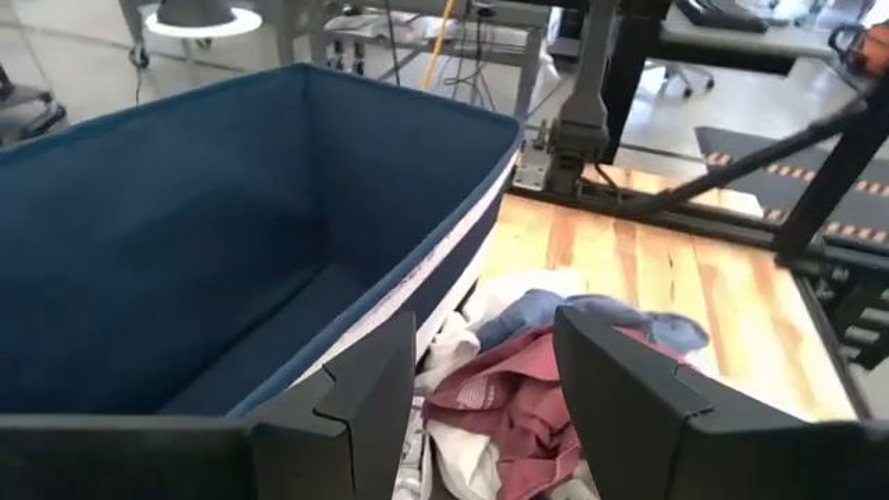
The bin seen at (210, 236): left or right of the hand? -> left
What is the depth value of the bin seen at (210, 236) in inches? Digits only. -> 17.1
